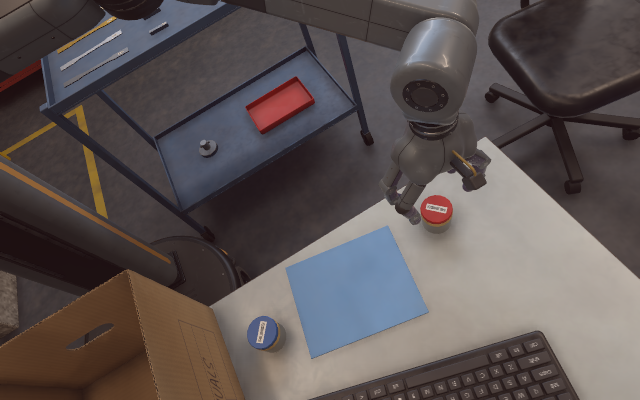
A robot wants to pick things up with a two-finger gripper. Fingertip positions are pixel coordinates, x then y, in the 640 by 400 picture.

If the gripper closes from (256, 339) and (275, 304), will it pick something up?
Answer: No

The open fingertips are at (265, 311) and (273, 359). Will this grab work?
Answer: Yes

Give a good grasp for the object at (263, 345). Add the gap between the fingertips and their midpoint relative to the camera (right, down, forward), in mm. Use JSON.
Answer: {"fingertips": [[258, 356], [278, 315]], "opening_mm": 77, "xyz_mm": [-92, 242, 701]}

